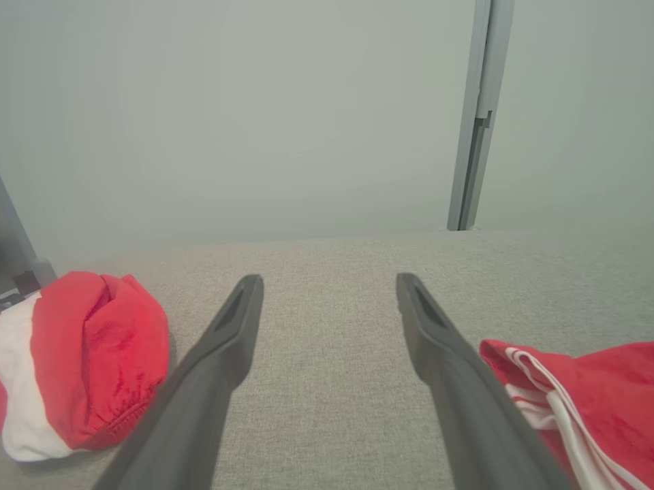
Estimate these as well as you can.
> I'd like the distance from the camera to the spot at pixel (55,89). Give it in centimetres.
61.3 cm.
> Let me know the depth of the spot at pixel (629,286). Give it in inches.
About 12.3 in.
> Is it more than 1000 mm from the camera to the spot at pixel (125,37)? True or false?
false
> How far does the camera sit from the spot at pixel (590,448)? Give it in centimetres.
That's 15.1 cm.
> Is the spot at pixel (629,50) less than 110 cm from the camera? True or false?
true
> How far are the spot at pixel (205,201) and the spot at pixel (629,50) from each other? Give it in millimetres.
913 mm
